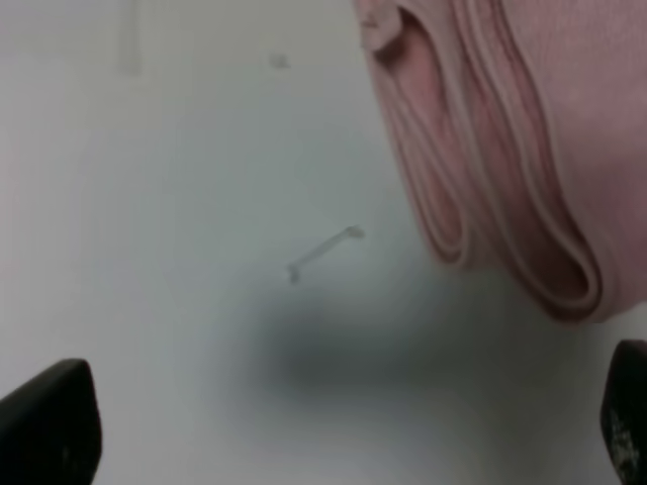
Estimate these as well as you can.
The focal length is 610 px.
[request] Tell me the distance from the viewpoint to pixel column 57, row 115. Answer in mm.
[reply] Along the camera's viewing axis, pixel column 57, row 115 is 223mm out.
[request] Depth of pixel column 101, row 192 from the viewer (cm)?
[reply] Pixel column 101, row 192 appears at a camera distance of 22.6cm.
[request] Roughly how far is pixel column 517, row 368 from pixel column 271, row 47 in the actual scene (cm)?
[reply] Measured point to point, pixel column 517, row 368 and pixel column 271, row 47 are 17.5cm apart.
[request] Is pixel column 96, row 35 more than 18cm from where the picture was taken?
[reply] Yes.
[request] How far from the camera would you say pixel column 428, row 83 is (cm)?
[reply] The estimated depth of pixel column 428, row 83 from the camera is 24.2cm.
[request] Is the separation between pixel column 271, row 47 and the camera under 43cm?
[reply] Yes.
